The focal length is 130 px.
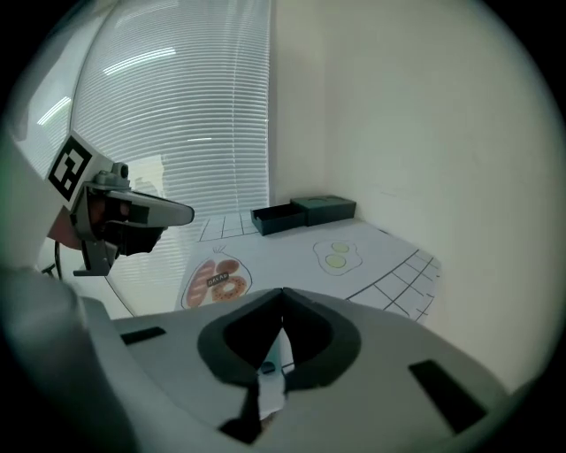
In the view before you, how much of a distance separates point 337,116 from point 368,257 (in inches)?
23.90

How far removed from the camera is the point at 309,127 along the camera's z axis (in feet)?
1.82

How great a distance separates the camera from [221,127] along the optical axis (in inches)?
18.12

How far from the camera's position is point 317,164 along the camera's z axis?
63.3cm

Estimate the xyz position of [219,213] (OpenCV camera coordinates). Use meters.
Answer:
(-0.297, -0.054, 0.584)

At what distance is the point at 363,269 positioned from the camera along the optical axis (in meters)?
0.25

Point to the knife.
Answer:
[271,357]

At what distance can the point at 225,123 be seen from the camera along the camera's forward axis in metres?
0.46

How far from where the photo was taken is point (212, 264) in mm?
273

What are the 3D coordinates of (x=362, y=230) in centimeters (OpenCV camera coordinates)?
(25.9, 1.7, 40.5)

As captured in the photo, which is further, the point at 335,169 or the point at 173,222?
the point at 335,169

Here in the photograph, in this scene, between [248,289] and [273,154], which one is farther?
[273,154]

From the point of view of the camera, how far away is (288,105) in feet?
1.59

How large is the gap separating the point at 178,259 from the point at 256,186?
1.809ft

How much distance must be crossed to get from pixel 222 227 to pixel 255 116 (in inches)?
19.70

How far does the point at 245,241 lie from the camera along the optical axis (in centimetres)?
36.3

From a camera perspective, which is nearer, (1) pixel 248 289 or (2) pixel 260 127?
(1) pixel 248 289

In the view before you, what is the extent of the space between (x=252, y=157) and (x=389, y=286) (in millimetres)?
646
